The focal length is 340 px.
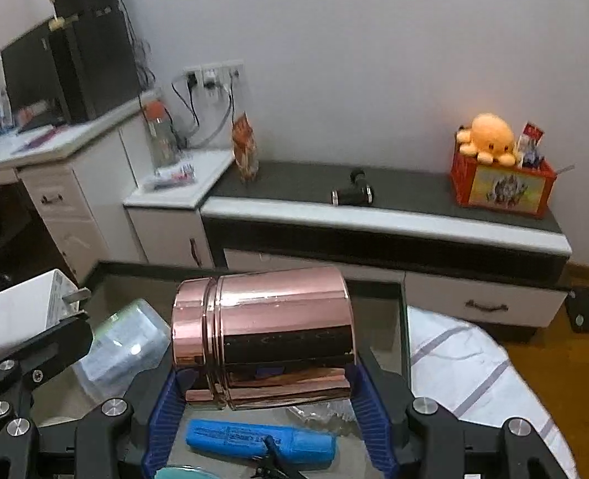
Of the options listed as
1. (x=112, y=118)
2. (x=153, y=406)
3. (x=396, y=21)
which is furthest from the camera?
(x=112, y=118)

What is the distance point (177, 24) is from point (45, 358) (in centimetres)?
127.4

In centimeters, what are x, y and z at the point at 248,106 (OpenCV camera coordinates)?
(-15.9, -48.7, 117.1)

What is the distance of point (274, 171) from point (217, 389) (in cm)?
114.9

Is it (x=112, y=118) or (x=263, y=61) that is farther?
(x=263, y=61)

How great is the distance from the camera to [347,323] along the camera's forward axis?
97mm

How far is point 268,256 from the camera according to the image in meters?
1.075

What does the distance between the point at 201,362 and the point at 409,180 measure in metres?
1.126

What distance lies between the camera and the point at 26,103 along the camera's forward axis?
1123mm

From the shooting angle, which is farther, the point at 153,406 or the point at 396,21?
the point at 396,21

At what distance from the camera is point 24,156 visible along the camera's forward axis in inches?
32.36

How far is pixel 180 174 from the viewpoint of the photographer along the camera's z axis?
113.0cm

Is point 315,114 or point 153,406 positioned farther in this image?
point 315,114

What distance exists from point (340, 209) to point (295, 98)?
1.457 feet

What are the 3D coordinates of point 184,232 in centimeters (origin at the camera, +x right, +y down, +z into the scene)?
(-36.2, -2.6, 109.1)

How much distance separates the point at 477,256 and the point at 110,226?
45.51 inches

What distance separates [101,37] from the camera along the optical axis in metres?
0.874

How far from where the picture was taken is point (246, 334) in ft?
0.308

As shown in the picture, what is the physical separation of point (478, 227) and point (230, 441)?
0.917 metres

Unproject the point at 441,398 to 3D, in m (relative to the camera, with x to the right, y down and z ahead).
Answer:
(0.114, 0.118, 0.221)

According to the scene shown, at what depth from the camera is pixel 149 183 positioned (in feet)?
3.734

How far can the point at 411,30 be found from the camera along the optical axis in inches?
34.87

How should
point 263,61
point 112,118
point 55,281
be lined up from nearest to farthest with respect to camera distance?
point 55,281
point 112,118
point 263,61
